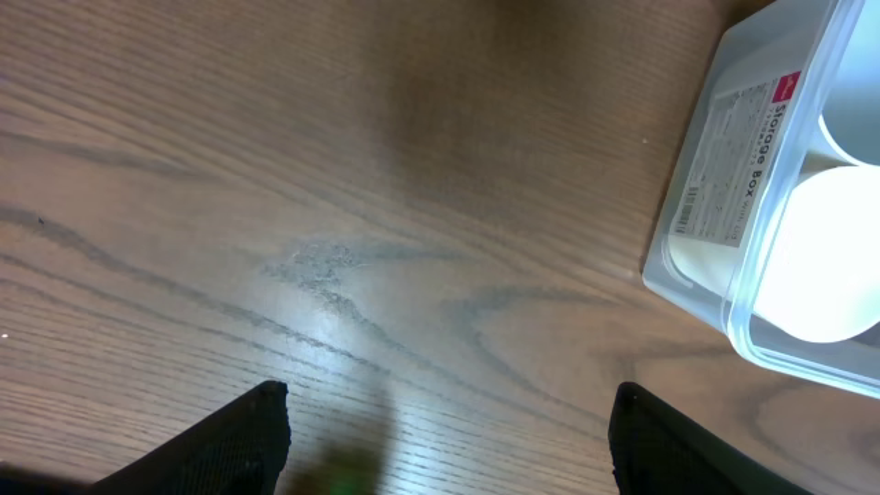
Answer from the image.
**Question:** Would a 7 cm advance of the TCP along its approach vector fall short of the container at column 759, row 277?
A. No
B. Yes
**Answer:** B. Yes

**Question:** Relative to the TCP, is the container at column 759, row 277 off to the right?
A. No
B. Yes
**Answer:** B. Yes

